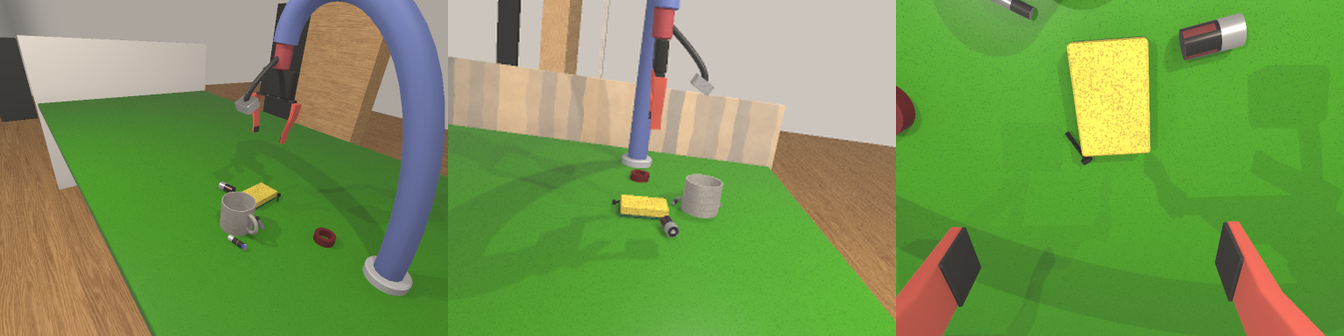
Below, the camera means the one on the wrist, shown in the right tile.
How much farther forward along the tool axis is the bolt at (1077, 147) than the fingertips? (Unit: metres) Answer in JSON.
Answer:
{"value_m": 0.193}
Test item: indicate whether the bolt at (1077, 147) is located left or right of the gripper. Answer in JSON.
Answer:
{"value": "left"}
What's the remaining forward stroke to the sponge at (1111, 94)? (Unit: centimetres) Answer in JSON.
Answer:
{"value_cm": 17.7}
